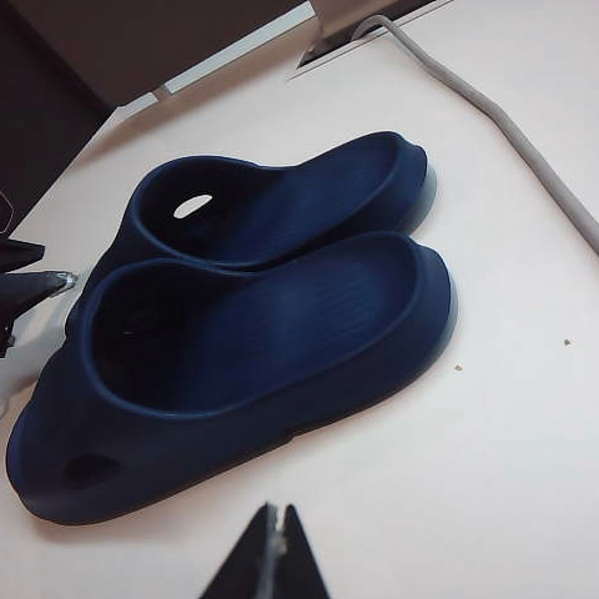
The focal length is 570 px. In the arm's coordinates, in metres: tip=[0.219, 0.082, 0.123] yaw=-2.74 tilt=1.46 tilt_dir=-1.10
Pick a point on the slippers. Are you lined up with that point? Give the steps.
Slippers: at (238, 325)
Going straight down, the gripper lands: below the picture
Gap right in the picture ≈ -0.093 m
Gap up in the picture ≈ 0.168 m
Picture right, in the arm's axes = (cos(yaw), sin(yaw)) = (cos(-2.74), sin(-2.74)) = (-0.920, -0.391)
Picture up, in the arm's axes = (-sin(yaw), cos(yaw)) = (0.391, -0.920)
Move = gap right · picture right + gap up · picture up = -0.093 · (-0.920, -0.391) + 0.168 · (0.391, -0.920) = (0.151, -0.118) m
Goal = tip + move = (0.219, 0.082) + (0.151, -0.118) = (0.370, -0.036) m
Length of the move = √(0.151² + (-0.118)²) = 0.192 m
Lined up (within 0.02 m)? 0.192 ≥ 0.02, so no
